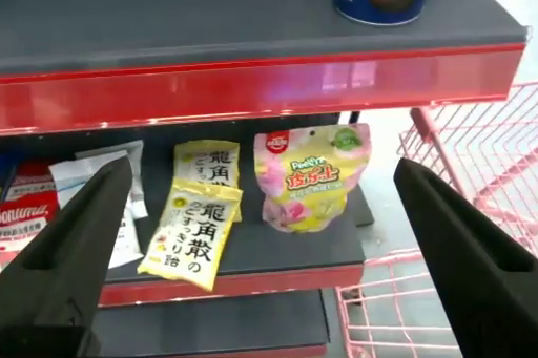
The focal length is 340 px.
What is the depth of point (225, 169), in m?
0.645
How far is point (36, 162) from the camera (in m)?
0.701
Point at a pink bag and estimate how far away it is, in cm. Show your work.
Pixel: (313, 175)
Edge pixels: (258, 183), (359, 175)
Apparent size = √((359 − 258)² + (183 − 175)²) = 101 px
Actual size ≈ 15.5 cm
Depth = focal length × actual size ÷ apparent size = 340 × 15.5 ÷ 101 = 52.2 cm
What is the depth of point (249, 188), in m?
0.671
